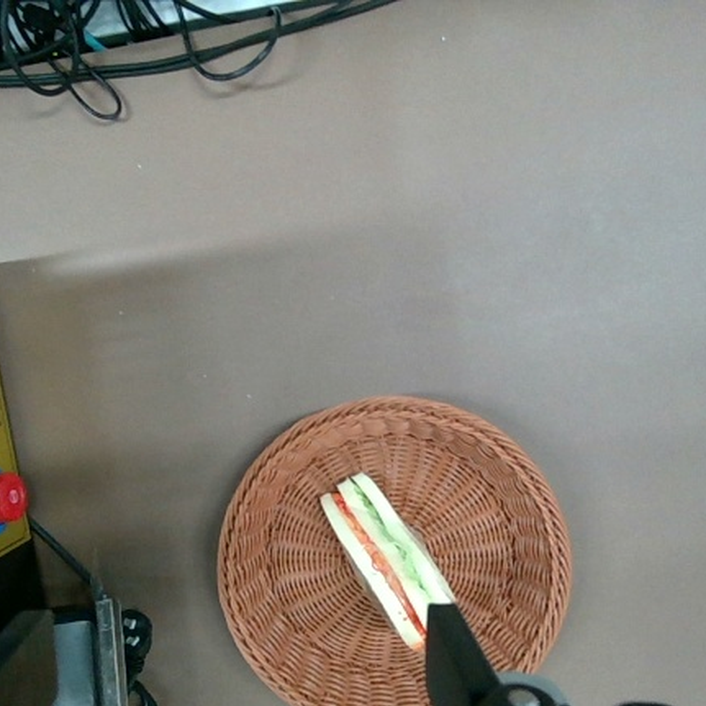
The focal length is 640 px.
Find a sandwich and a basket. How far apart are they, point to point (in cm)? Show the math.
Sandwich: at (389, 559), depth: about 49.2 cm
Basket: at (294, 592), depth: about 57.6 cm
Gap in the image plane: about 9.3 cm
Depth gap = 57.6 - 49.2 = 8.4 cm
Distance = sqrt(gap in the image plane^2 + depth gap^2) = sqrt(9.3^2 + 8.4^2) = 12.5 cm
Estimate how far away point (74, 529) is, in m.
0.593
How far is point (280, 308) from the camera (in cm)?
56.9
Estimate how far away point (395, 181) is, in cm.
55.5
